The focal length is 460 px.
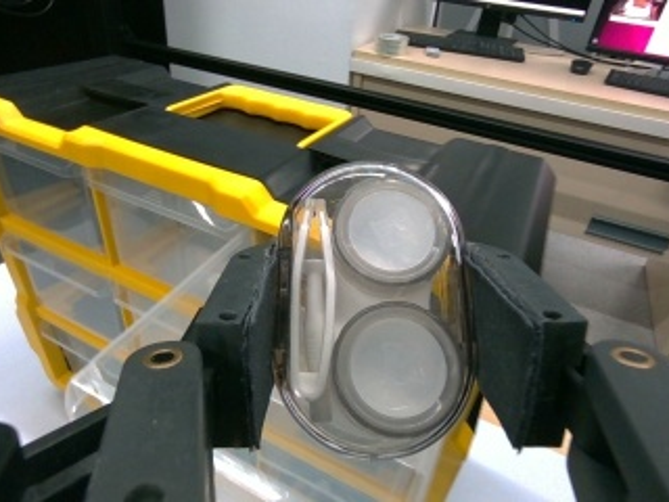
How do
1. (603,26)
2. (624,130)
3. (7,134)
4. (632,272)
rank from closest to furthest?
(7,134) < (624,130) < (603,26) < (632,272)

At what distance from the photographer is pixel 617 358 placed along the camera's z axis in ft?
0.220

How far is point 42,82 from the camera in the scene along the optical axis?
0.329 meters

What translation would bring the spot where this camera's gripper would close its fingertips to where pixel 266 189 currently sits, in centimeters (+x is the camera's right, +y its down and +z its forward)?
(-4.2, -3.7, 11.5)

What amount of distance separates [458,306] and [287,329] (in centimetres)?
3.6

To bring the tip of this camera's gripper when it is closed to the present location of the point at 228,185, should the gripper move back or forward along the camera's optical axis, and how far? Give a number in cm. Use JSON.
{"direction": "forward", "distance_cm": 11.0}

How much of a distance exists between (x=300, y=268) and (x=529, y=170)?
0.218 meters

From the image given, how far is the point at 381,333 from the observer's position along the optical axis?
9.3 cm

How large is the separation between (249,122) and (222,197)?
13.1 cm

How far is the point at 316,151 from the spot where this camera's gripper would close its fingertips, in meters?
0.166

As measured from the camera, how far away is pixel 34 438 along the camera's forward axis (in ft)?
1.410

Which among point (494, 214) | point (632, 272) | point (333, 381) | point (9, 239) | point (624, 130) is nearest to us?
point (333, 381)

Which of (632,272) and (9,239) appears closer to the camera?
(9,239)

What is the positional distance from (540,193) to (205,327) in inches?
8.85

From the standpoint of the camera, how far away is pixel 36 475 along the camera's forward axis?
61 millimetres

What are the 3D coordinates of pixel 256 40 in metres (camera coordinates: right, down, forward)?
(-0.251, -0.673, 1.448)

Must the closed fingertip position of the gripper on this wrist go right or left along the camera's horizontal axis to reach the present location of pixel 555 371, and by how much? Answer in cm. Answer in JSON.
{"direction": "right", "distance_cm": 2.7}

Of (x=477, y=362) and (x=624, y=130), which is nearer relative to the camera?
(x=477, y=362)

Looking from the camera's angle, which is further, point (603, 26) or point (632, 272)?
point (632, 272)

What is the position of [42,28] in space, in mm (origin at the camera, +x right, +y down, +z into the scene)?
(-826, -632, 1271)

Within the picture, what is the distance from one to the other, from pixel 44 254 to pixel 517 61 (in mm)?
1440

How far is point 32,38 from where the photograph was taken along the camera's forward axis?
1.260m

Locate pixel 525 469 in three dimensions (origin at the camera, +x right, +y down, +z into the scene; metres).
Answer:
(0.189, 0.216, 0.447)

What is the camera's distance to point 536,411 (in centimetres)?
7.5

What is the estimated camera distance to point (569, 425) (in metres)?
0.074

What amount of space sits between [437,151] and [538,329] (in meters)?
0.234

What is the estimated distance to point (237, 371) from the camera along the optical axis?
7.3 centimetres
